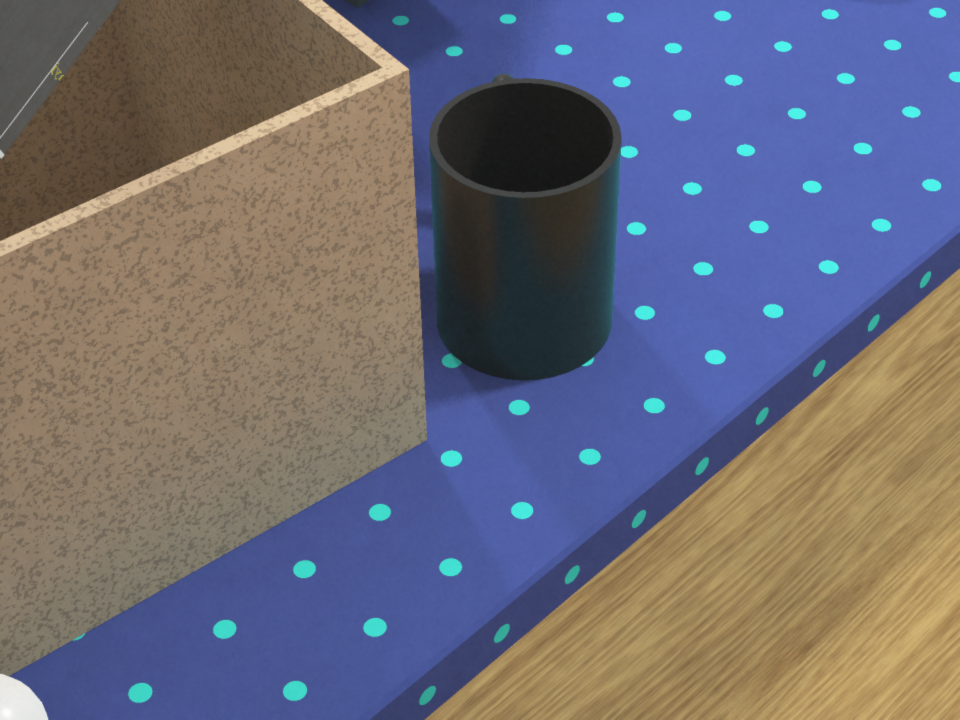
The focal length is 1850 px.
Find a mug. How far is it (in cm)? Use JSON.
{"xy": [524, 246], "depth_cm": 67.0}
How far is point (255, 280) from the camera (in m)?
0.59
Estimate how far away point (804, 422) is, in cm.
172.2
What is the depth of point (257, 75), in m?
0.66
